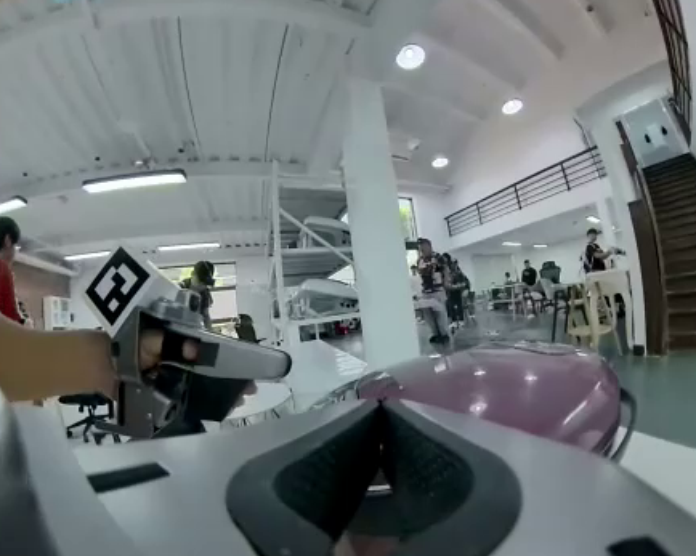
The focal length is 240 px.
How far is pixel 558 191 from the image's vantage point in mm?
4442

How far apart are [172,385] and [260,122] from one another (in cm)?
266.1

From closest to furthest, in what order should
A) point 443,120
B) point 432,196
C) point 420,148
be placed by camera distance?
point 443,120, point 420,148, point 432,196

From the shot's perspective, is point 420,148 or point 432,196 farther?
point 432,196

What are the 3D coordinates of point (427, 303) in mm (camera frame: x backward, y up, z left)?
(-3658, -408, -1244)

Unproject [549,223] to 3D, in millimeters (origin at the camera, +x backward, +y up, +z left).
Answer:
(-5113, 1524, -5373)

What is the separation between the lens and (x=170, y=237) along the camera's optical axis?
4539 millimetres

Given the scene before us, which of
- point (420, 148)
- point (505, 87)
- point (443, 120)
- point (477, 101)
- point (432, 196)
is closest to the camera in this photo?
point (505, 87)

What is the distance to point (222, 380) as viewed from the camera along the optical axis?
0.664 feet

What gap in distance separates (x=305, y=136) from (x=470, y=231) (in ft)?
20.61

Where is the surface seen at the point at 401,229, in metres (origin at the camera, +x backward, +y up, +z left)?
(-1.393, 0.288, -0.314)

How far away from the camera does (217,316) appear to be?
626.8cm

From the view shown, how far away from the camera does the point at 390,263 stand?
135.4cm

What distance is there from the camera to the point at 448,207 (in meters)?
8.08

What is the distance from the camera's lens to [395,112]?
5664 mm

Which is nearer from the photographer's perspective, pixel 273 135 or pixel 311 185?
pixel 311 185

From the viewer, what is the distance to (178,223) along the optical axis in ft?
13.73

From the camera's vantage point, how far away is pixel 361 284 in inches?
55.90

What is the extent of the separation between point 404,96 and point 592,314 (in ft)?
20.18

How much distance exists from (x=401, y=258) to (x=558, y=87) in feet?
24.68

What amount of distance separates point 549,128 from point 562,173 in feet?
4.63

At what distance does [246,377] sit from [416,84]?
6.83 metres

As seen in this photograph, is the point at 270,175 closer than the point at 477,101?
Yes
